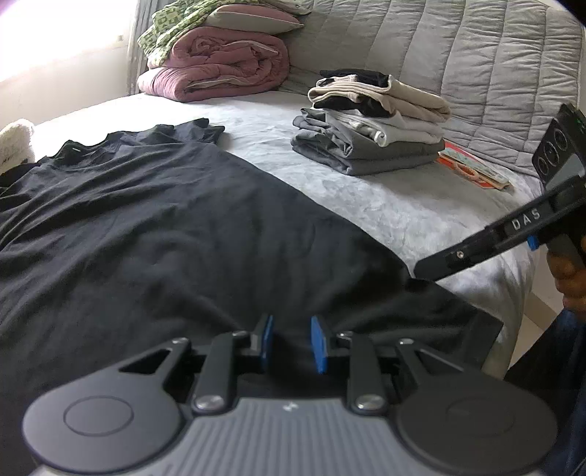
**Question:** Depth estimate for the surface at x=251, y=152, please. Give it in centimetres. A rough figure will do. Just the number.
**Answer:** 39

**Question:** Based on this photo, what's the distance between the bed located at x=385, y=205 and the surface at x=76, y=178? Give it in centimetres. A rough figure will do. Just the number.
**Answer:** 42

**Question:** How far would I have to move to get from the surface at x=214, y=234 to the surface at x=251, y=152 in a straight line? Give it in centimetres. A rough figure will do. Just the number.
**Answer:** 22

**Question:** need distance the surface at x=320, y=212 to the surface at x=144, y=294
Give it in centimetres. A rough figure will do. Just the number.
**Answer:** 17

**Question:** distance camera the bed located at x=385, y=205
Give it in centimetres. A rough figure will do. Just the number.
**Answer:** 29

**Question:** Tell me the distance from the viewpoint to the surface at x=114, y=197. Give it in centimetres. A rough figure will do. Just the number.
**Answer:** 24

